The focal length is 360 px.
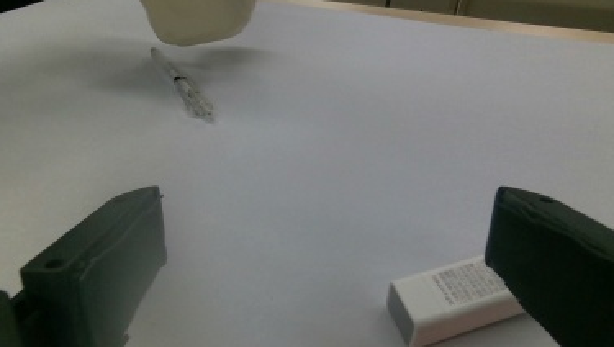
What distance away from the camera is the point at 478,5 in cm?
134.6

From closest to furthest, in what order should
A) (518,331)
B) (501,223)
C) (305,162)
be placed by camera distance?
(501,223) < (518,331) < (305,162)

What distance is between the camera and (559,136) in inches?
9.13

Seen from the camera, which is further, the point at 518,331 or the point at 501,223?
the point at 518,331

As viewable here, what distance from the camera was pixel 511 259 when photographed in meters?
0.084

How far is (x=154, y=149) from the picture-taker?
22.7cm

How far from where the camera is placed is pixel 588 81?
11.27 inches

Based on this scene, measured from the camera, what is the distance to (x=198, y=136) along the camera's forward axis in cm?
23.7

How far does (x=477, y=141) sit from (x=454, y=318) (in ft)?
0.455

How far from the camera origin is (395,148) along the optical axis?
22.4 centimetres

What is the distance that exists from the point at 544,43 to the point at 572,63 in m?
0.043

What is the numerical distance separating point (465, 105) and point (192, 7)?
0.219 meters

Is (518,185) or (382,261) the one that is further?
(518,185)

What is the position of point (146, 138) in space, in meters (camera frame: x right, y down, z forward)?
(-0.109, -0.024, 0.237)

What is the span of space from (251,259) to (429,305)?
7.8 cm

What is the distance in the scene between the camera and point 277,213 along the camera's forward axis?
0.184 m

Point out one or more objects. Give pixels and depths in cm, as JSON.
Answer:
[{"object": "pen", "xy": [182, 82], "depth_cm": 28.5}, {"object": "white eraser", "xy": [449, 300], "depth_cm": 12.4}]

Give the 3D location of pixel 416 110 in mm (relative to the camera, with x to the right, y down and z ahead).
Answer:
(78, -45, 257)
